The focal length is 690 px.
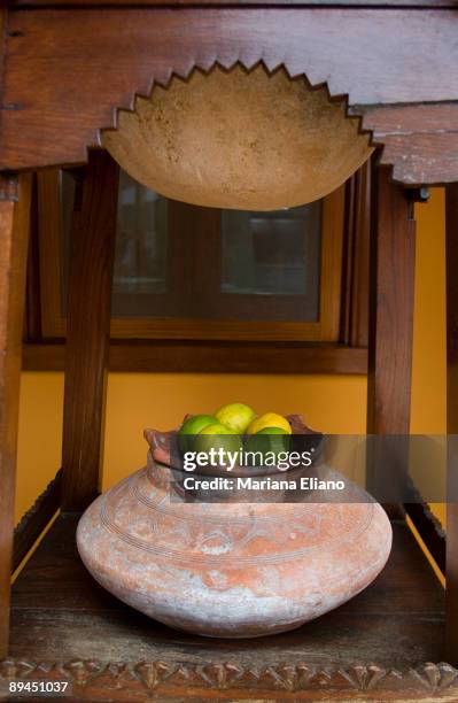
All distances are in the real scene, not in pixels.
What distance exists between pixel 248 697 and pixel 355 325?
1.10 metres

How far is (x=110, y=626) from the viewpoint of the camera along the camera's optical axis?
0.92 meters

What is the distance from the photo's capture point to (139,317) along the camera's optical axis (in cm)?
179

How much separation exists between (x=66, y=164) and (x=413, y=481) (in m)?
1.03

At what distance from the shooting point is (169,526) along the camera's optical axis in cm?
88

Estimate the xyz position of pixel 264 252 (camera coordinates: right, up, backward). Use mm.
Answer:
(92, 255, -1782)

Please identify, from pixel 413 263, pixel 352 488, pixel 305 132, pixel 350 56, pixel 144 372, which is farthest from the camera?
pixel 144 372

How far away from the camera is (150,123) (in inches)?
32.6

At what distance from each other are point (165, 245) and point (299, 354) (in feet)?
1.44

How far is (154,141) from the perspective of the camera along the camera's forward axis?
0.84 meters

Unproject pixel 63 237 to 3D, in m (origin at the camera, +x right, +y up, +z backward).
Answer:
(-0.42, 0.29, -1.77)

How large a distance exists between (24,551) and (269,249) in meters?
1.00

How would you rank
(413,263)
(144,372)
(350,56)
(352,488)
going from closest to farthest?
1. (350,56)
2. (352,488)
3. (413,263)
4. (144,372)

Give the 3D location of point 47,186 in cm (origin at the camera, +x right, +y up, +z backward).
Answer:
(-45, 41, -173)

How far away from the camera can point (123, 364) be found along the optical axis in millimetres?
1740

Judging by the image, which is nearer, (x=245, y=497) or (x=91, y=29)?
(x=91, y=29)

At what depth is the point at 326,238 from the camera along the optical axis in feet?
5.78

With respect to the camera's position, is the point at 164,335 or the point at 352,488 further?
the point at 164,335

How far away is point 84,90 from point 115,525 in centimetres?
54

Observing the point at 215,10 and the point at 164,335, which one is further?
the point at 164,335

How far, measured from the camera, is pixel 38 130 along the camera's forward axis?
0.70 meters

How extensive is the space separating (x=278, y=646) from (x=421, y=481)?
2.41 feet

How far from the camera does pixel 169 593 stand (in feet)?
2.70
